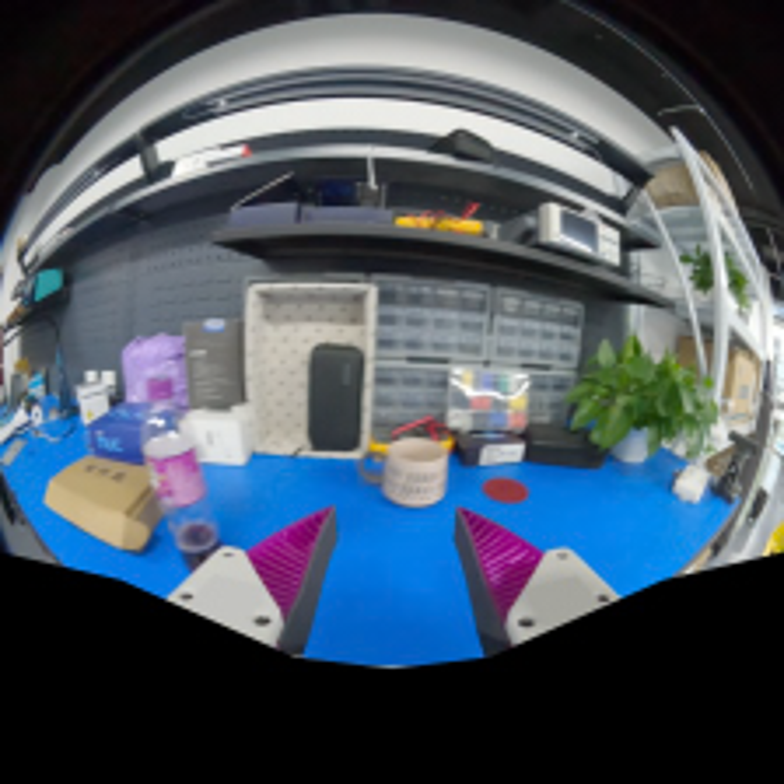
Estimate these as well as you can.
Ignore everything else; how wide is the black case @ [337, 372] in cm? It's about 10.4 centimetres across.
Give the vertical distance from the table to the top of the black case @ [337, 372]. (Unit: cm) Its top is 21.9 centimetres up.
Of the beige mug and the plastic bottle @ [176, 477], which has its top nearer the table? It's the beige mug.
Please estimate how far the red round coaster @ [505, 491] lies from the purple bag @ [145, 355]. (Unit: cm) approx 82.9 centimetres
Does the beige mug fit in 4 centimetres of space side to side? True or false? false
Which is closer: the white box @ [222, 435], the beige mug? It's the beige mug.
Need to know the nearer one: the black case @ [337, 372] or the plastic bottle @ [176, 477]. Should be the plastic bottle.
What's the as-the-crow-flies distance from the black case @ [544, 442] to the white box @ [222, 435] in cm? Roughly 66.2 centimetres.
